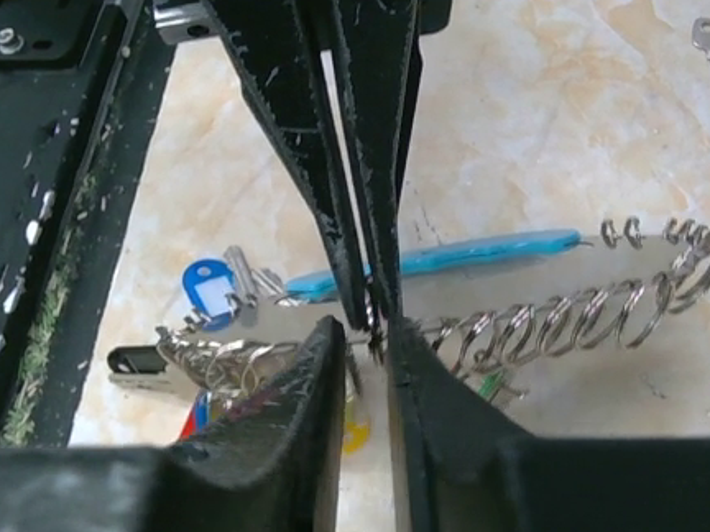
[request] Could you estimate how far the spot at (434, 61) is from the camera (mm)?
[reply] Approximately 322 mm
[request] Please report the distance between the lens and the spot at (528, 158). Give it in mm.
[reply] Approximately 291 mm
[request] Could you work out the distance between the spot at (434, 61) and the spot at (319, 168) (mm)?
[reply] Approximately 209 mm
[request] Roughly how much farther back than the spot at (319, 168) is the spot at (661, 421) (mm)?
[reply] Approximately 101 mm
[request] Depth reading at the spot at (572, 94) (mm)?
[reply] Approximately 303 mm
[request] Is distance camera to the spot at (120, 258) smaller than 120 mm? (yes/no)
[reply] No
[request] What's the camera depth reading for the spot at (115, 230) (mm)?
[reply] Approximately 320 mm
